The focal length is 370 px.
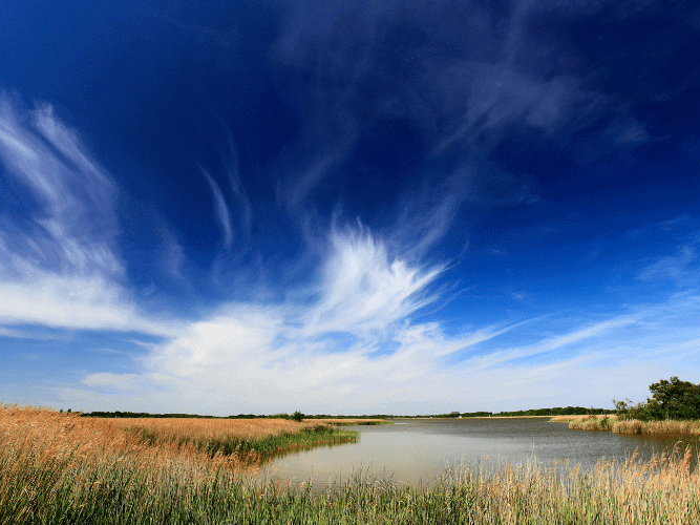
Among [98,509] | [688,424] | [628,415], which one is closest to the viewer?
[98,509]

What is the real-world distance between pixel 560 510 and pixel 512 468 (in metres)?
1.65

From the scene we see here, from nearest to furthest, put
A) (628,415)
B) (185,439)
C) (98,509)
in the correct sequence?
(98,509) → (185,439) → (628,415)

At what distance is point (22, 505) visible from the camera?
542 cm

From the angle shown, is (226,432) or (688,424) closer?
(226,432)

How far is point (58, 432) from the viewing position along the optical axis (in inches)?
366

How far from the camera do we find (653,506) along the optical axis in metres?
6.82

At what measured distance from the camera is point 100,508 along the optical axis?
634 centimetres

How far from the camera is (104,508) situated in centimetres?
642

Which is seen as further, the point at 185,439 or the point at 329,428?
the point at 329,428

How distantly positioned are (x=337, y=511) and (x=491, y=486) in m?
3.27

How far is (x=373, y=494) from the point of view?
27.1 feet

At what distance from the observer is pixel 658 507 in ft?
20.5

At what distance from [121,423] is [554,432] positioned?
4203cm

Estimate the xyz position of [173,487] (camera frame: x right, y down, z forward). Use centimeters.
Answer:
(-380, 488, 812)

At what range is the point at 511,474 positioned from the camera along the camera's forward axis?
23.9 ft

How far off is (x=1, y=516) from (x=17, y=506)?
461 mm

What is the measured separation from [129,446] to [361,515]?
800cm

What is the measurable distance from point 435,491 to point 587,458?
49.8 feet

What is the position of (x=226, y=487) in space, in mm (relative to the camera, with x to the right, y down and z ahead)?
(-2621, 4810, 7961)

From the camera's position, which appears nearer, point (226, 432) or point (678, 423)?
point (226, 432)

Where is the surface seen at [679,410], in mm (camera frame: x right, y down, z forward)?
(32590, 14599, 35420)

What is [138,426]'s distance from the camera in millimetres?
24535
